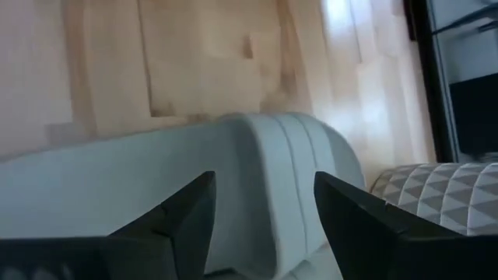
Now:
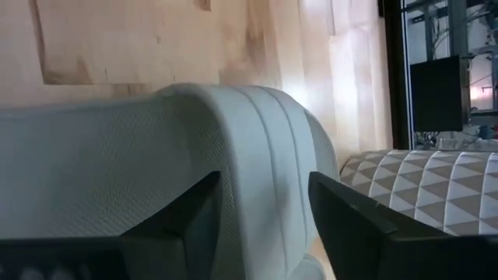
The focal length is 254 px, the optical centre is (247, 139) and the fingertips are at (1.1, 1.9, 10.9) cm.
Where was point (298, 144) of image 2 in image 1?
[317, 152]
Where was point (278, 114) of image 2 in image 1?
[301, 133]
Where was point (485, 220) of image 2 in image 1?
out of view
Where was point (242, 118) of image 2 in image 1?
[272, 137]
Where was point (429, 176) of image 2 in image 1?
[455, 185]
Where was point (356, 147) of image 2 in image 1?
[391, 161]
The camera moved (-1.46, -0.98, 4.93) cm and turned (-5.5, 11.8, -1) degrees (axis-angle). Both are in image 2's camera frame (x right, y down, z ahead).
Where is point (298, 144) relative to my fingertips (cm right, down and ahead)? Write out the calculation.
In image 1: (317, 152)
Lens distortion: small
With the camera's turn undone = (317, 152) rotated by (5.5, -11.8, 1) degrees = (263, 128)
Shift in x = 263 - 298 = -35 px
Pixels from centre = 263 - 247 = 16 px
Depth = (focal length * move right - pixels from centre * move ahead) / shift = (254 * (-1.46) - 16 * 4.93) / (-35) = (-370.84 - 78.88) / (-35) = -449.72 / (-35) = 12.8 cm
Right of the camera = (x - centre x) * depth / focal length = (298 - 247) * 12.8 / 254 = 2.6 cm
Down from the camera = (y - centre y) * depth / focal length = (144 - 139) * 12.8 / 254 = 0.3 cm
From the fingertips = (right, down, depth) - fingertips = (2.6, 0.3, 12.8) - (1.1, 1.9, 10.9) = (1.5, -1.6, 1.9) cm
Between the fingers? no
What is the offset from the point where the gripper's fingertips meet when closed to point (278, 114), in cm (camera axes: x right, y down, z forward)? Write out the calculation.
In image 1: (301, 133)
Lens distortion: small
With the camera's turn undone = (301, 133) rotated by (5.5, -11.8, 1) degrees = (248, 109)
Shift in x = 248 - 278 = -30 px
Pixels from centre = 248 - 247 = 1 px
Depth = (focal length * move right - pixels from centre * move ahead) / shift = (254 * (-1.46) - 1 * 4.93) / (-30) = (-370.84 - 4.93) / (-30) = -375.77 / (-30) = 12.5 cm
Right of the camera = (x - centre x) * depth / focal length = (278 - 247) * 12.5 / 254 = 1.5 cm
Down from the camera = (y - centre y) * depth / focal length = (114 - 139) * 12.5 / 254 = -1.2 cm
From the fingertips = (right, down, depth) - fingertips = (1.5, -1.2, 12.5) - (1.1, 1.9, 10.9) = (0.4, -3.1, 1.6) cm
Between the fingers? no
